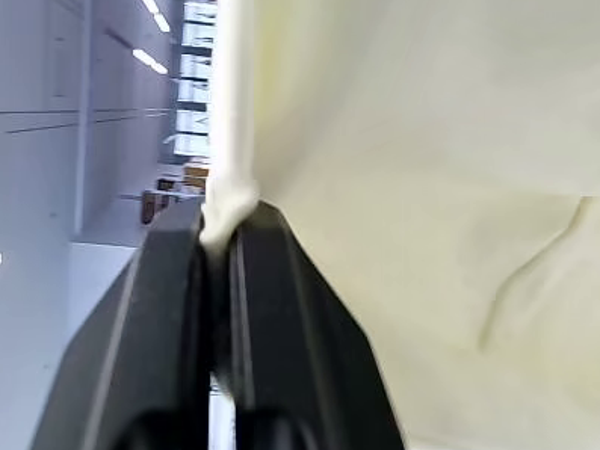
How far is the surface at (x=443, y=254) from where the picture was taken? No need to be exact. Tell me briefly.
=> Close to 15 cm.
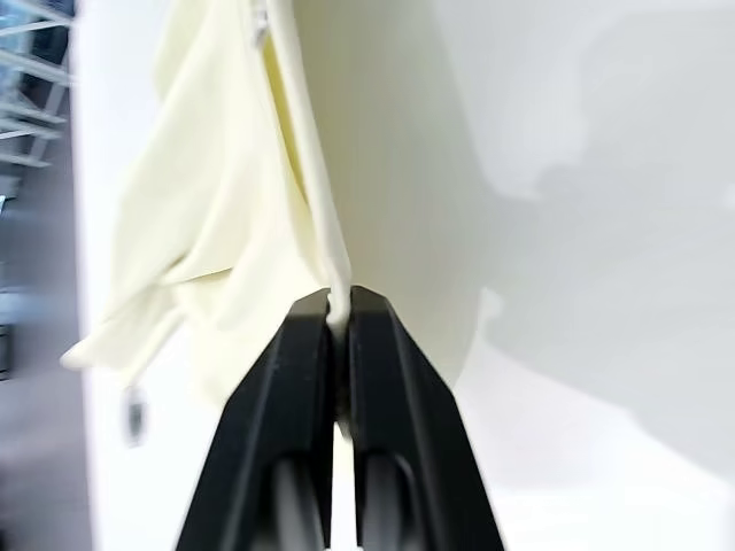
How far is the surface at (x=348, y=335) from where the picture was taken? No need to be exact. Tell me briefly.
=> Close to 7 cm.
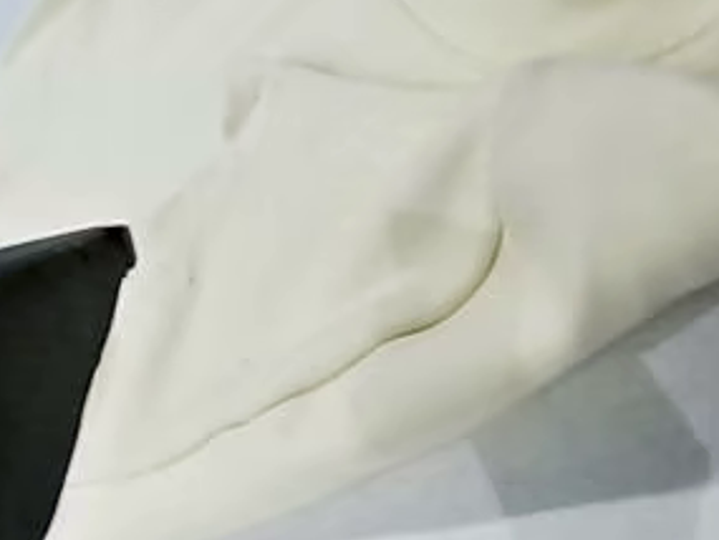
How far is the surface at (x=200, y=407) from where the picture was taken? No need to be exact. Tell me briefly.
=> Close to 19 cm.
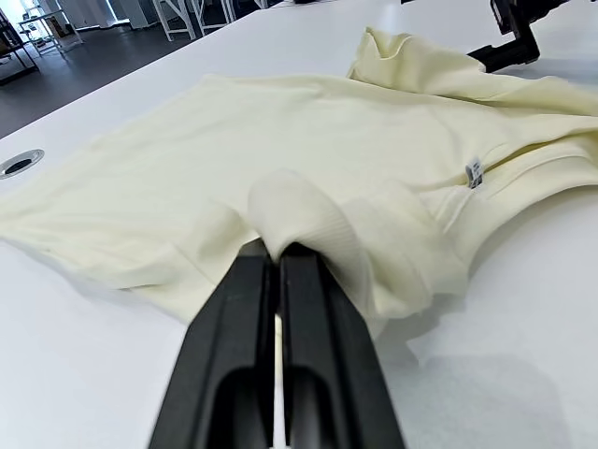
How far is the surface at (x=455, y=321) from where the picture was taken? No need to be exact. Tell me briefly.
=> Close to 14 cm.
